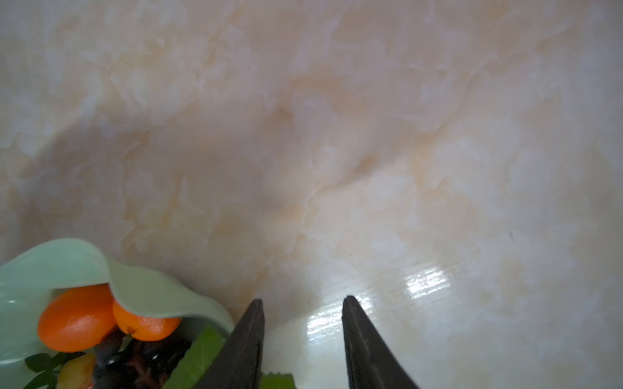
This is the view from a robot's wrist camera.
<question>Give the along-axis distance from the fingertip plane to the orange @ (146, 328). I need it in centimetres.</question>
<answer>2.2 cm</answer>
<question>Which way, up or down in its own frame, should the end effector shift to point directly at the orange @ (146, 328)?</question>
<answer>down</answer>
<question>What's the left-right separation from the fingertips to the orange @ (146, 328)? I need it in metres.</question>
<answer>left by 0.095 m</answer>
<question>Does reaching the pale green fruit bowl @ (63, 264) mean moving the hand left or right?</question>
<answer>left</answer>
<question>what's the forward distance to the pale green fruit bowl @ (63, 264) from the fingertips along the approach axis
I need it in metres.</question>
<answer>0.021 m</answer>
